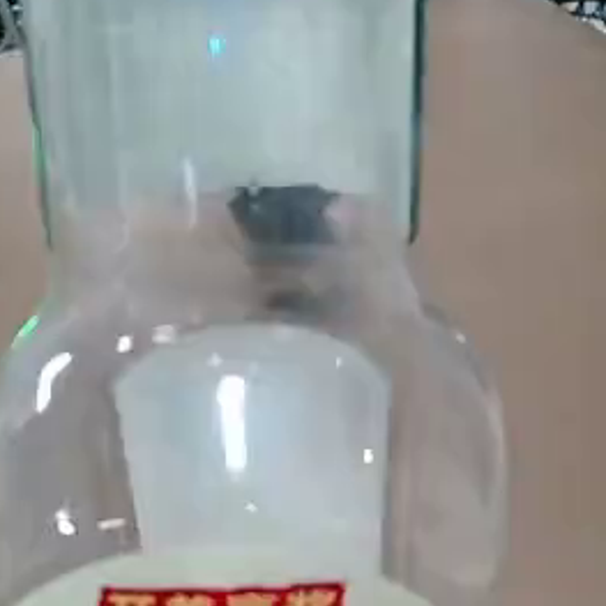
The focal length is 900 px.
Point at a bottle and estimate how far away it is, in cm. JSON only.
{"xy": [238, 519], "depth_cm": 9.8}
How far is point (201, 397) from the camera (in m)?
0.100
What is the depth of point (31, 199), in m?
0.995
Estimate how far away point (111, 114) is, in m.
0.102
